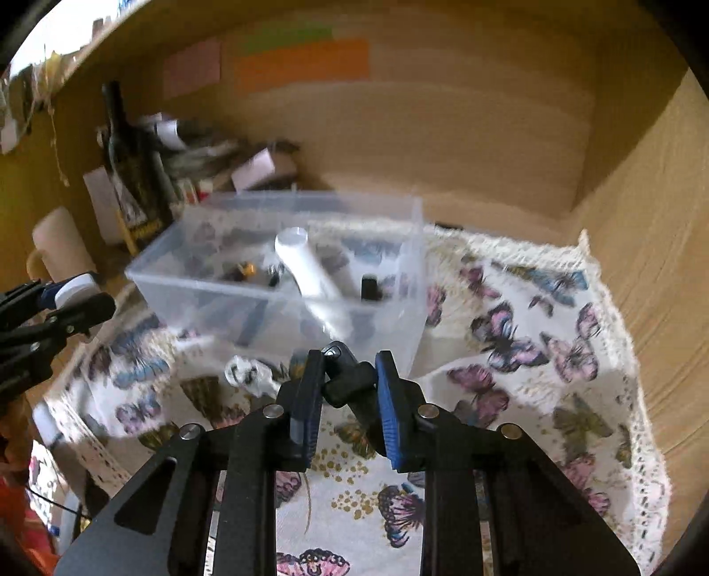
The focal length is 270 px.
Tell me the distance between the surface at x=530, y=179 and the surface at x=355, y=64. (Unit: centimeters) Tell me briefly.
The distance separating the surface at x=530, y=179 and the surface at x=355, y=64 is roughly 28.5cm.

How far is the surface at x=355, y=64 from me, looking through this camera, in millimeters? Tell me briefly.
The surface at x=355, y=64 is at a depth of 265mm.

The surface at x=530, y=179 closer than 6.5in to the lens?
nope

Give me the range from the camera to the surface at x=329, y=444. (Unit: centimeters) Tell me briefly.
The estimated depth of the surface at x=329, y=444 from the camera is 16.3cm.

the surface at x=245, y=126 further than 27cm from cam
yep

